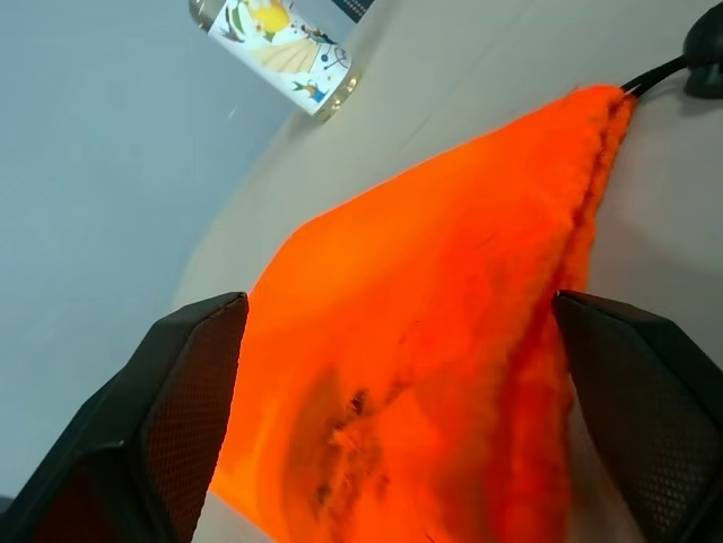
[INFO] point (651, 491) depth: 67 mm
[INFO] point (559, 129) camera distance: 129 mm
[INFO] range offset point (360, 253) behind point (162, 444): 124 mm
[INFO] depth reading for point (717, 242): 90 mm
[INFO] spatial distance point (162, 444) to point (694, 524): 74 mm
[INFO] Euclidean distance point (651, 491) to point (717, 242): 54 mm
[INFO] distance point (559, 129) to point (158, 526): 134 mm
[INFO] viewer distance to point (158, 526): 61 mm
